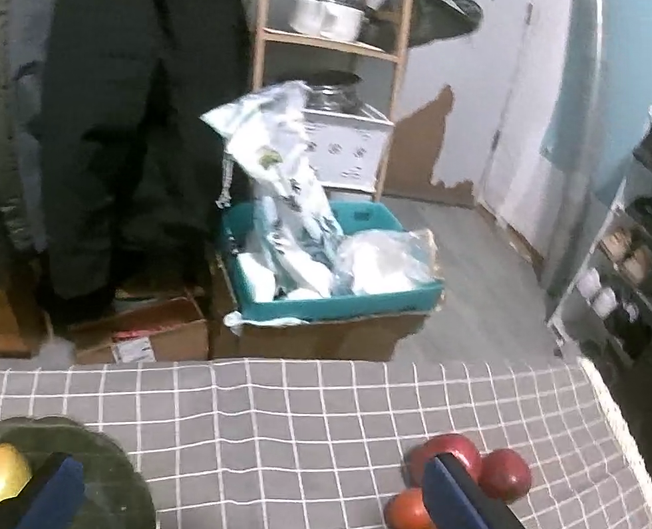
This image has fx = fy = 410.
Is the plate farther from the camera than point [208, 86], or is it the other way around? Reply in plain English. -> The more distant is point [208, 86].
